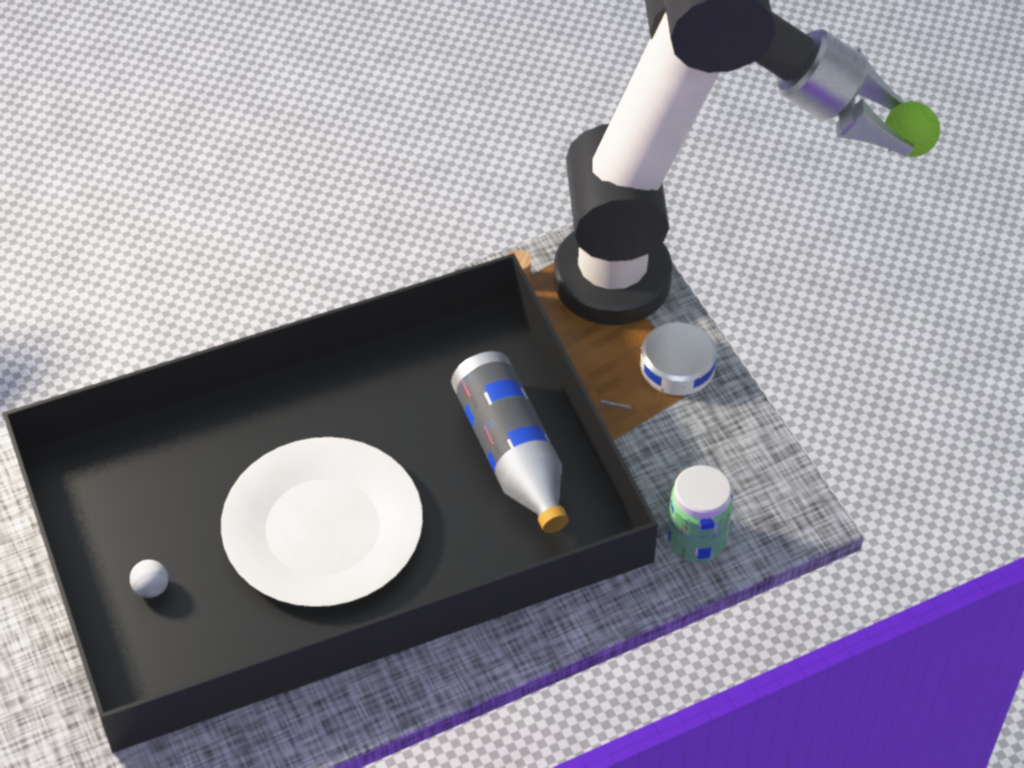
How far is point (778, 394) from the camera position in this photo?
3504mm

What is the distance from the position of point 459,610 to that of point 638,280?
19.20 inches

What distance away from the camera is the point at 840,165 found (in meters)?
3.808

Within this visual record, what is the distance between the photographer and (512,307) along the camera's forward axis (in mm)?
2485

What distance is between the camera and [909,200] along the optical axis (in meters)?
3.757

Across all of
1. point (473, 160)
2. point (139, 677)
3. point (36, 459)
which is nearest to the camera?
point (139, 677)

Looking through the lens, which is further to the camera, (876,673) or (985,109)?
(985,109)

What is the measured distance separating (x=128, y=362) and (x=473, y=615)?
1488 millimetres

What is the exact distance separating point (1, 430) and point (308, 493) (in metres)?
1.295

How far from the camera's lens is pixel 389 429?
2381mm

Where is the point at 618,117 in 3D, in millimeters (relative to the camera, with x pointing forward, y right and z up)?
(2284, 114, 286)

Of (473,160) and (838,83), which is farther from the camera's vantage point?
(473,160)

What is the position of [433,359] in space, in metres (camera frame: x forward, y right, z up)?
(2.440, -0.090, 0.028)

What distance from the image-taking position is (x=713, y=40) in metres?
2.128

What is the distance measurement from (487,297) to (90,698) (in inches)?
25.80

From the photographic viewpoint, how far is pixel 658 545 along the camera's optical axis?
229.2 cm

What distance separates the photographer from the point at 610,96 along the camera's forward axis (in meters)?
3.913
